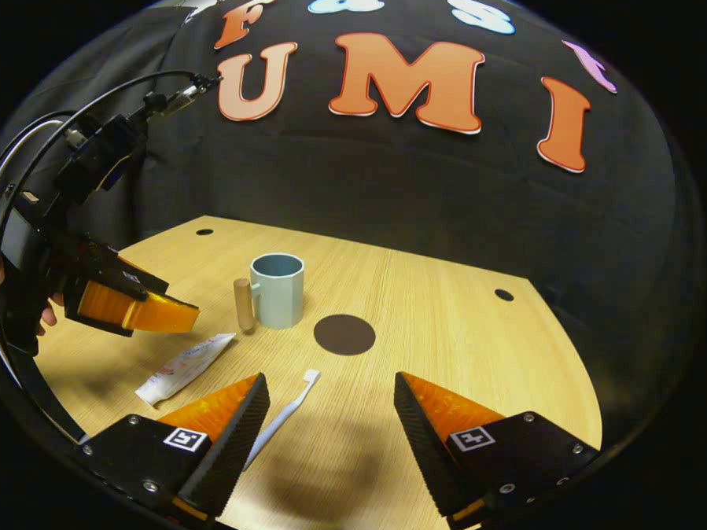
Q1. wooden desktop visible?
A1. Yes

Q2. Give a pixel on the pale blue cup, and its distance along the optical axis in centimetres.
A2. (x=278, y=289), 31.2 centimetres

Q3. What is the depth separation between pixel (x=267, y=359) and the dark round coaster @ (x=344, y=333), the farther of the two, in centimetres?
A3. 6.8

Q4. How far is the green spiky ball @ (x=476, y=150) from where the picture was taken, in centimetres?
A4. No green spiky ball in this image

